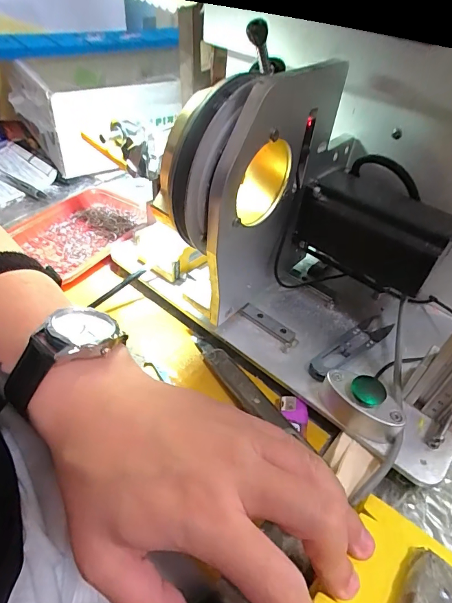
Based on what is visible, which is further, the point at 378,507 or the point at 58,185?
the point at 58,185

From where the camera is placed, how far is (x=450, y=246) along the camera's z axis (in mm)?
321

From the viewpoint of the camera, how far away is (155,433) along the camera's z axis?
191mm

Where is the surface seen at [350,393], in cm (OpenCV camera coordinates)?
(8.7, 6.4, 26.6)

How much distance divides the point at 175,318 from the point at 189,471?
197 millimetres

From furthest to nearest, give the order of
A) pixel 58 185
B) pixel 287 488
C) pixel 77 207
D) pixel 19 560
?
pixel 58 185, pixel 77 207, pixel 19 560, pixel 287 488

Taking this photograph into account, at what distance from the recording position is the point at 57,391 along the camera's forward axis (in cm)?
20.2

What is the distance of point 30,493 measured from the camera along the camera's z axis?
0.342m

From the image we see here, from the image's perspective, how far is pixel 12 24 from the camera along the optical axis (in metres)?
0.537

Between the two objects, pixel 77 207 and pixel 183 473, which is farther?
pixel 77 207

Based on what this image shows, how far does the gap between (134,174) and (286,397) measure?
241 millimetres

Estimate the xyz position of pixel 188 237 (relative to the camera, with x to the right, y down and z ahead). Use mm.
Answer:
(-26, -43, 262)

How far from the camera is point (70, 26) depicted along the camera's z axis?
2.043 ft

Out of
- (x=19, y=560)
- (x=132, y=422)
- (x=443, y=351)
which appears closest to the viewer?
(x=132, y=422)

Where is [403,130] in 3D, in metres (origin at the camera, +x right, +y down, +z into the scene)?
(0.145, -0.139, 0.312)

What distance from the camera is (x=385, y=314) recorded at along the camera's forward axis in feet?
1.182

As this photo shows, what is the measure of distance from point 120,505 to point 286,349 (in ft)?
0.594

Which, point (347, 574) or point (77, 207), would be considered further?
point (77, 207)

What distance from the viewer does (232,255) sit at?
0.933 ft

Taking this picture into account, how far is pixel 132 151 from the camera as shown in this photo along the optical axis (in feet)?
1.092

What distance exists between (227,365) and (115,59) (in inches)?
23.17

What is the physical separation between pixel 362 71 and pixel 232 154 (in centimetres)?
14.8

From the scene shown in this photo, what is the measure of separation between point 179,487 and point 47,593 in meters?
0.240
